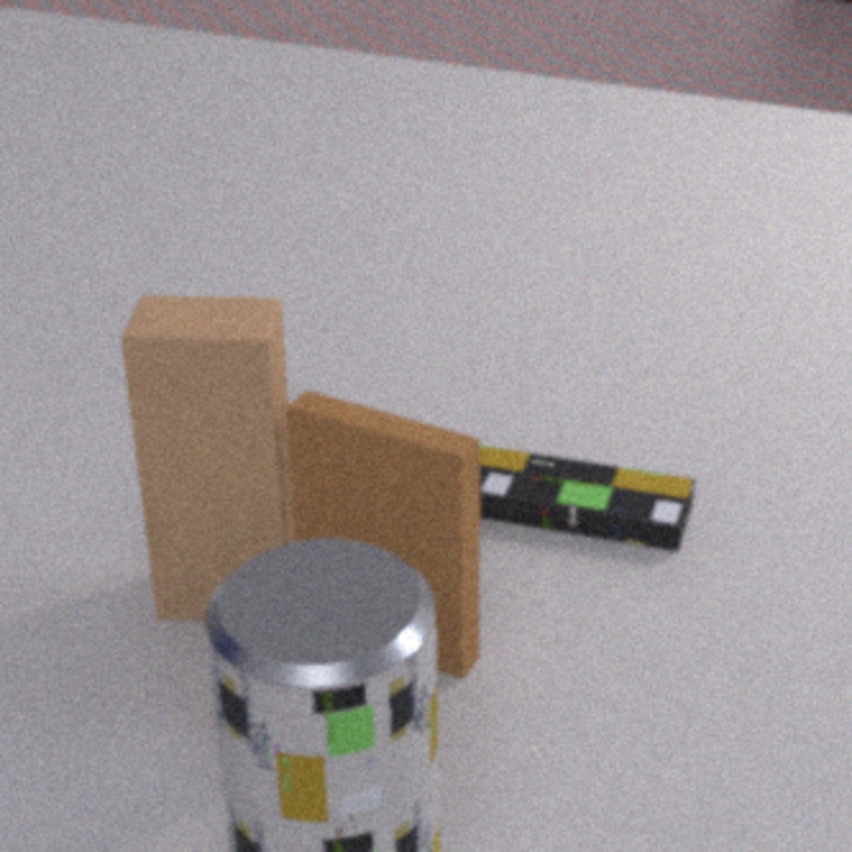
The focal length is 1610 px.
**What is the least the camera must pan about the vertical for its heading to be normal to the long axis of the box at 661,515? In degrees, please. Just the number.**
18

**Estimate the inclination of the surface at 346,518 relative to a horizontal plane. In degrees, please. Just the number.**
90

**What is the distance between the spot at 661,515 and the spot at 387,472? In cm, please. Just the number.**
15.1

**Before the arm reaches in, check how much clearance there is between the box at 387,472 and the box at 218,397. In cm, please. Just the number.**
0.5

